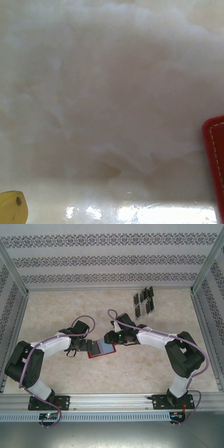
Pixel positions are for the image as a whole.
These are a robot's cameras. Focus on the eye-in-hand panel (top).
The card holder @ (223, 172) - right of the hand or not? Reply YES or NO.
YES
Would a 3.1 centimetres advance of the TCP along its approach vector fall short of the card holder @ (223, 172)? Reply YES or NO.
NO
